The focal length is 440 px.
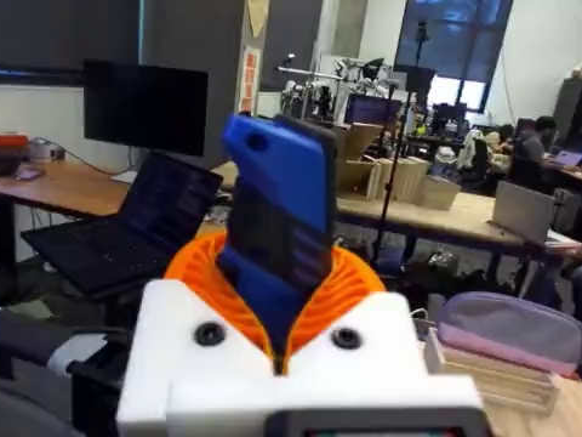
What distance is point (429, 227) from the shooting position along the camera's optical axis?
2.00m

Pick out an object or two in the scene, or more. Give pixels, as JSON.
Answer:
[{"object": "blue screwdriver", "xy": [275, 206]}]

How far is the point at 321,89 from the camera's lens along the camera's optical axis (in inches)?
146.54

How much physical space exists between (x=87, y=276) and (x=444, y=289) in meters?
1.93

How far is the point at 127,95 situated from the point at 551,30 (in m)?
5.82

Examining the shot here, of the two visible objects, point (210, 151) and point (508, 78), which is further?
point (508, 78)

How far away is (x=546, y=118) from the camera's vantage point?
16.956 ft

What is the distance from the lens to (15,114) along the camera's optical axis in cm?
177.2

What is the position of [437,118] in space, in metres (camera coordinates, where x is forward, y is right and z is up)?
(5.505, 1.780, 1.227)

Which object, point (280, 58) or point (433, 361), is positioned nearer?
point (433, 361)

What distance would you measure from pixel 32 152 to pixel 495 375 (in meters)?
1.77

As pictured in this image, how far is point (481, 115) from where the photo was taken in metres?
5.87

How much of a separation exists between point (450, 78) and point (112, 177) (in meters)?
5.18

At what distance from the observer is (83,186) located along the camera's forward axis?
1.61 meters

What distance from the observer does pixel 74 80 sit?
200.8cm

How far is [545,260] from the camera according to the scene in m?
1.92

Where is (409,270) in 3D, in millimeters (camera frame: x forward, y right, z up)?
(2484, 648, -284)
